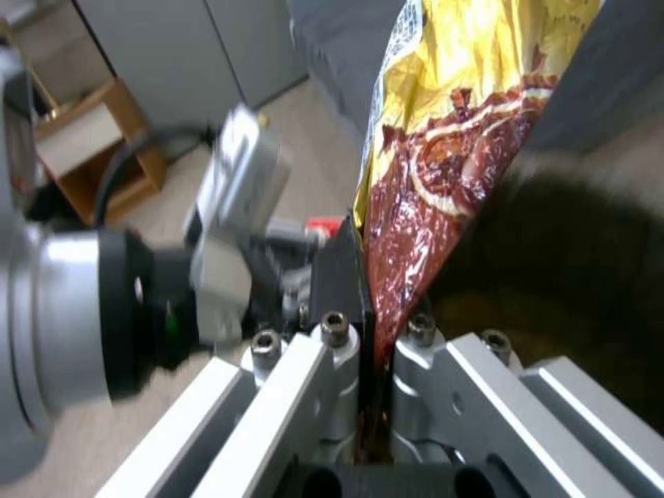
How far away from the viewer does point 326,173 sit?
1.25m

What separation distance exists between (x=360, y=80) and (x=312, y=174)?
0.54 metres

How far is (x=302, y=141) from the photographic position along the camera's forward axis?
4.993 ft

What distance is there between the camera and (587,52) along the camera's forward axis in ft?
2.04

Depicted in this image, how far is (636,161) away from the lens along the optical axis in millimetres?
715

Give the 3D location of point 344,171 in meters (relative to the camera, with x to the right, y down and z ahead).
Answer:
(0.039, -0.208, 1.204)

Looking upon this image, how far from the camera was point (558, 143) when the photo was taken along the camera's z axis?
69.6cm

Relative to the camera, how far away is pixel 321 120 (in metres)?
1.57

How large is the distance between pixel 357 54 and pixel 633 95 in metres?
0.60

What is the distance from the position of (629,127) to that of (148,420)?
126.9 cm

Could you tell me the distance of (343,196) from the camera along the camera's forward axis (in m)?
1.11

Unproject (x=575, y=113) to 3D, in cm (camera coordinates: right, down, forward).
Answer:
(48.0, -20.5, 67.5)

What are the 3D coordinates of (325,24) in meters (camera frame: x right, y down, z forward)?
(-0.028, -0.574, 1.152)

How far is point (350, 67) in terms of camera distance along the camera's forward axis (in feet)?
2.73

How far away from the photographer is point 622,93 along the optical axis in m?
0.69
